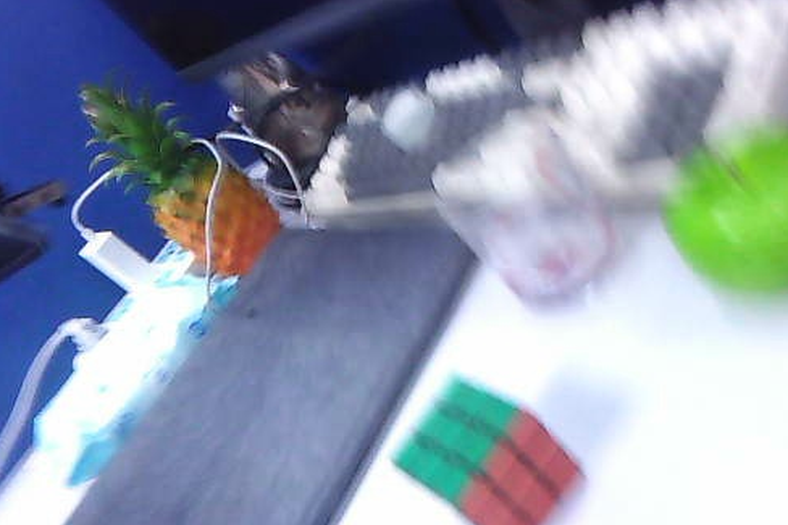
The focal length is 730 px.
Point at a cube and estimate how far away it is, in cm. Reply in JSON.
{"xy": [488, 464], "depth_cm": 32.6}
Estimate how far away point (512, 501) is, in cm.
33.8
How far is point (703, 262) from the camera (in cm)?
33.9
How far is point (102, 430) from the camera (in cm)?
64.1
